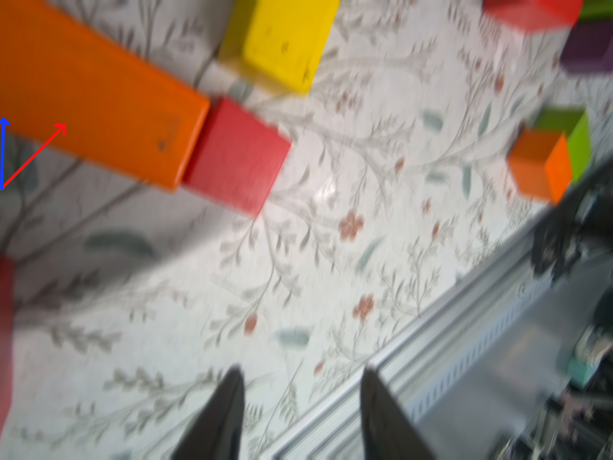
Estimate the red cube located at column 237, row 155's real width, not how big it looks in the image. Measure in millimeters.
~29 millimetres.

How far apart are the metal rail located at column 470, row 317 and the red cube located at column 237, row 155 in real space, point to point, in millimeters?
~303 millimetres.

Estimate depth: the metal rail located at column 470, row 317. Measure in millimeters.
~298 millimetres.

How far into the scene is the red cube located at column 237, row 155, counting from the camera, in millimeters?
~96 millimetres.

